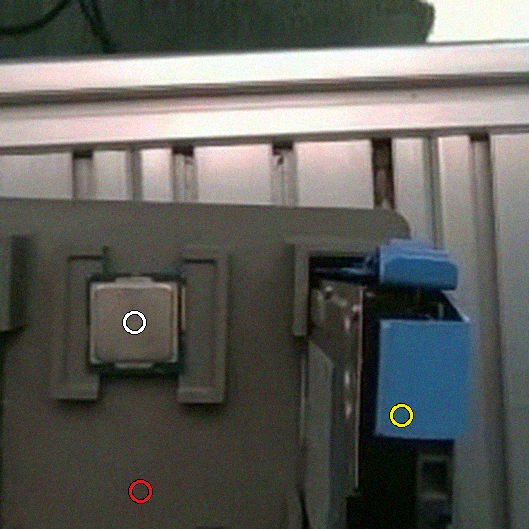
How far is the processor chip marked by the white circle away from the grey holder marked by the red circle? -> 66 mm
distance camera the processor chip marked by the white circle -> 333 mm
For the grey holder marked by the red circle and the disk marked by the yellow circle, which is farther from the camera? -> the grey holder
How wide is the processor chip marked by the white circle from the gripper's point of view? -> 34 mm
